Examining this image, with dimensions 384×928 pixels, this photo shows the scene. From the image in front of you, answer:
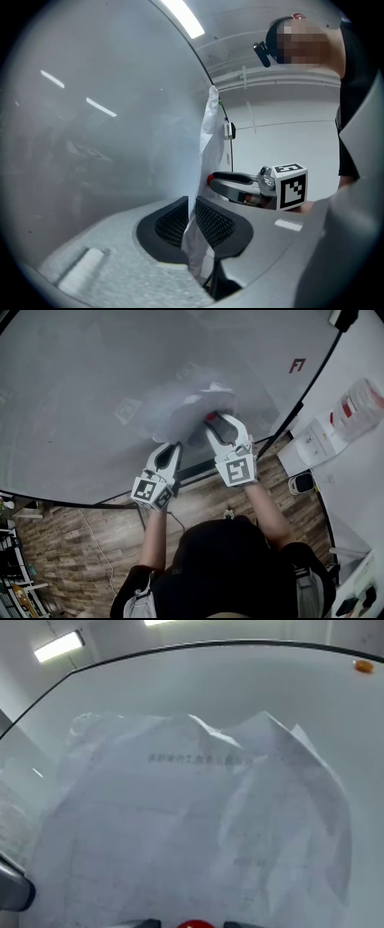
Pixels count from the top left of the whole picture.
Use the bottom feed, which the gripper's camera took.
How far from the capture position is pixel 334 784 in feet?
0.370

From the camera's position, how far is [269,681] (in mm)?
260

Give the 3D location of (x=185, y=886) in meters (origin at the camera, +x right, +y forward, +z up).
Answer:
(-0.004, 0.110, -0.067)

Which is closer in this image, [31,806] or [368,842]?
[368,842]

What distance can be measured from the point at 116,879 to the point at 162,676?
1.121 ft

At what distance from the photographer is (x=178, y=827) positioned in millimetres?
132

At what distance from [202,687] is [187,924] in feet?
0.914

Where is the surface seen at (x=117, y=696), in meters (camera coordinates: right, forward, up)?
(-0.129, 0.354, 0.141)

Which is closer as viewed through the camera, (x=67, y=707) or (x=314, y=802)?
(x=314, y=802)

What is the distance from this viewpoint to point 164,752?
0.520 feet

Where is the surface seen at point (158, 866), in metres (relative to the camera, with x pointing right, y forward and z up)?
(-0.022, 0.121, -0.059)

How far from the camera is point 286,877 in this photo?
98 millimetres

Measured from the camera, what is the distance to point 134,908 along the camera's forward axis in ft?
0.354

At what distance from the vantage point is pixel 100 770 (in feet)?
0.501

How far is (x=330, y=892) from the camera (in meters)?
0.087

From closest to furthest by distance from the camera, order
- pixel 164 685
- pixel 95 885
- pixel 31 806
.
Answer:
pixel 95 885, pixel 31 806, pixel 164 685

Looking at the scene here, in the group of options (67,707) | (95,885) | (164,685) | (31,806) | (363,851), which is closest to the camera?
(363,851)

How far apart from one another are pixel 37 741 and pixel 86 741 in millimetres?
304

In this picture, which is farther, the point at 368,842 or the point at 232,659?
the point at 232,659

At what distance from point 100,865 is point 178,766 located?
91mm

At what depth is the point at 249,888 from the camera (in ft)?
0.331

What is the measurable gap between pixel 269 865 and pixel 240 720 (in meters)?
0.152

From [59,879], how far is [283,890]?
15.0 cm
